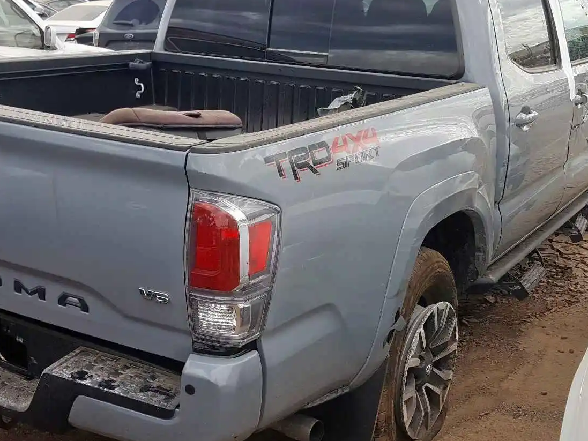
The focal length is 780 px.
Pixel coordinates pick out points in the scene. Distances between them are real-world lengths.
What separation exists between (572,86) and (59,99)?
2881 millimetres

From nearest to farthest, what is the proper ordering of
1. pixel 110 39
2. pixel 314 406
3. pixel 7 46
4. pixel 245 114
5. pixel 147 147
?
pixel 147 147
pixel 314 406
pixel 245 114
pixel 7 46
pixel 110 39

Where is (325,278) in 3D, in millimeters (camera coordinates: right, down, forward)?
(96, 178, 2406)

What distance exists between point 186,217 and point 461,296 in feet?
7.11

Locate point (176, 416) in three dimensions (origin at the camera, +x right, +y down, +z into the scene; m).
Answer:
(-0.33, 0.55, 2.21)

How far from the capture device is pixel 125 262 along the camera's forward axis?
2.22m

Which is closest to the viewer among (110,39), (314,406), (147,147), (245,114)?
(147,147)

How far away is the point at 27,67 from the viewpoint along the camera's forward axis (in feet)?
12.9

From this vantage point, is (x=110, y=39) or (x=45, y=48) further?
(x=110, y=39)

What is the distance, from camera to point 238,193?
208 cm

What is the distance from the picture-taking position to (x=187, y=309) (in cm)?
217

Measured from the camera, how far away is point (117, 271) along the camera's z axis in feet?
7.36

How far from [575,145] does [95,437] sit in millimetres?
3205

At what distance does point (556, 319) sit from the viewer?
191 inches

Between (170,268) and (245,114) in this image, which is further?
(245,114)

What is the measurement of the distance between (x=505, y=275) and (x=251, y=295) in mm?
2373

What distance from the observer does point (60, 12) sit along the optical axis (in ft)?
48.4

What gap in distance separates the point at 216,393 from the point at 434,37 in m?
2.23

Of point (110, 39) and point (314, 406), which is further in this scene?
point (110, 39)

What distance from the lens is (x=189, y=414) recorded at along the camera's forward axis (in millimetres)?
2178

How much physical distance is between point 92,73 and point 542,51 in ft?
8.14

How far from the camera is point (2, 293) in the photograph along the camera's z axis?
2524 millimetres

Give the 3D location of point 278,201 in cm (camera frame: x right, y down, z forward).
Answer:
(-4, -5, 218)
